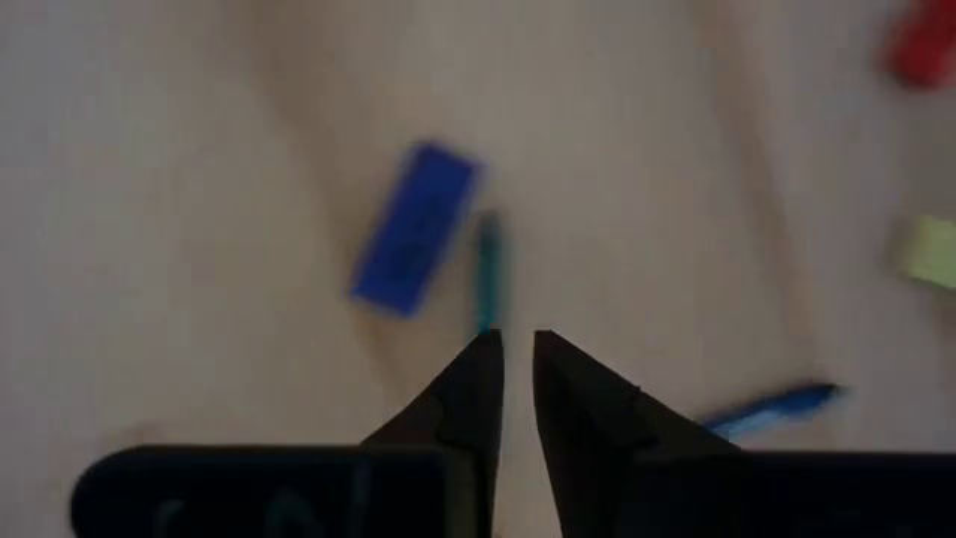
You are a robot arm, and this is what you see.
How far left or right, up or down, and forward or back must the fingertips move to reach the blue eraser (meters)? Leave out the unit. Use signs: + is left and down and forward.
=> (0.033, -0.012, 0.038)
